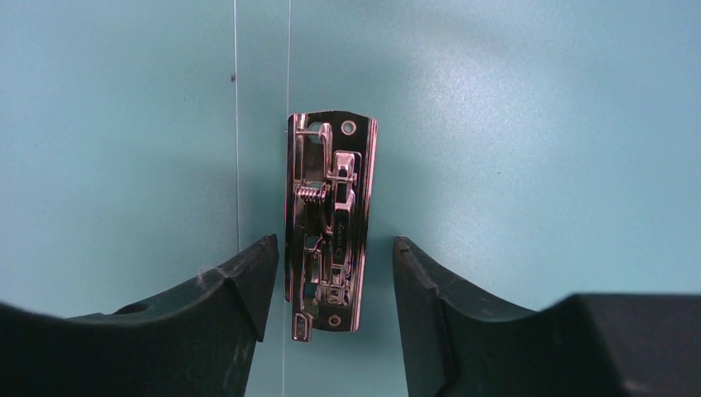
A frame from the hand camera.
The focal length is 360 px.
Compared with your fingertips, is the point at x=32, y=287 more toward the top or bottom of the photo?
Bottom.
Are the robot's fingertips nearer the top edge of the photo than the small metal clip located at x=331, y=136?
No.
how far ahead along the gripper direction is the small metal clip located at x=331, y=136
About 28 mm.
